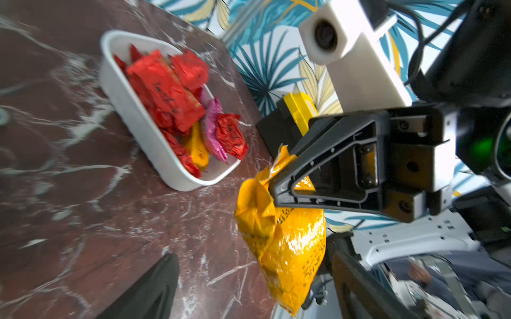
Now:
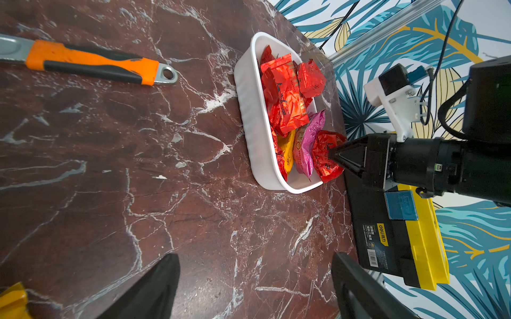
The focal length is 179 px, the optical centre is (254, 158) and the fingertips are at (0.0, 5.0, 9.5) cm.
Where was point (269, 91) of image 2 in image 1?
[144, 97]
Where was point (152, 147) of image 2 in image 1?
[3, 214]
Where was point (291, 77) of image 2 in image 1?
[168, 73]
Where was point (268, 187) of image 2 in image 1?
[187, 189]
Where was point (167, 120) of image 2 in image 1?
[15, 172]
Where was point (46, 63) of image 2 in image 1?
out of view
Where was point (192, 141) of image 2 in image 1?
[68, 182]
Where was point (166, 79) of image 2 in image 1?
out of view
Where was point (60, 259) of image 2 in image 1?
out of view
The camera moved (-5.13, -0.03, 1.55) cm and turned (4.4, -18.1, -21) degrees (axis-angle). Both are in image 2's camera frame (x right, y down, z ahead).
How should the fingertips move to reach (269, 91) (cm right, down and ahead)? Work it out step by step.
Match in image 1: (144, 97)
Lens distortion: small
With the camera's turn undone = (144, 97) rotated by (-4.4, 18.1, 21) degrees = (234, 96)
Disparity in x = 234 − 269 = -35 px
Pixels from centre = 234 − 254 = -20 px
Depth = (focal length × move right − pixels from centre × move ahead) ÷ disparity = (179 × (-5.13) − (-20) × 1.55) ÷ (-35) = (-918.27 − (-31)) ÷ (-35) = -887.27 ÷ (-35) = 25.4 cm
Right of the camera ≈ 2.1 cm
Down from the camera ≈ -8.8 cm
From the fingertips = (right, down, depth) − fingertips = (2.1, -8.8, 25.4) − (0.0, 5.0, 9.5) = (2.1, -13.8, 15.9) cm
Between the fingers? no
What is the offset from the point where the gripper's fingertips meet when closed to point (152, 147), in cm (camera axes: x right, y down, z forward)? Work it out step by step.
Match in image 1: (3, 214)
Lens distortion: small
With the camera's turn undone = (3, 214) rotated by (-4.4, 18.1, 21) degrees = (117, 151)
Disparity in x = 117 − 152 = -35 px
Pixels from centre = 117 − 254 = -137 px
Depth = (focal length × move right − pixels from centre × move ahead) ÷ disparity = (179 × (-5.13) − (-137) × 1.55) ÷ (-35) = (-918.27 − (-212.35)) ÷ (-35) = -705.92 ÷ (-35) = 20.2 cm
Right of the camera = (x − centre x) × depth ÷ focal length = (152 − 254) × 20.2 ÷ 179 = -11.5 cm
Down from the camera = (y − centre y) × depth ÷ focal length = (147 − 158) × 20.2 ÷ 179 = -1.2 cm
From the fingertips = (right, down, depth) − fingertips = (-11.5, -1.2, 20.2) − (0.0, 5.0, 9.5) = (-11.5, -6.2, 10.7) cm
Between the fingers? no
